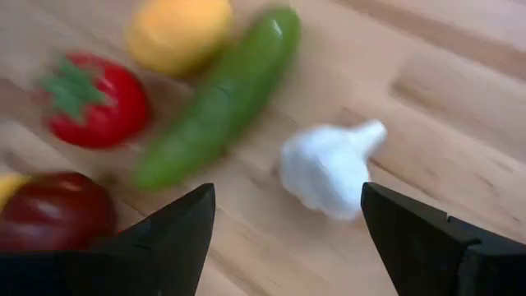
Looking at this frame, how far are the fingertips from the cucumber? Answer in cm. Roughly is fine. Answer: I estimate 10 centimetres.
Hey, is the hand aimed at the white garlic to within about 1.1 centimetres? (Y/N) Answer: N
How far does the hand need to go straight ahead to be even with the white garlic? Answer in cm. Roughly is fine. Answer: Approximately 4 centimetres.
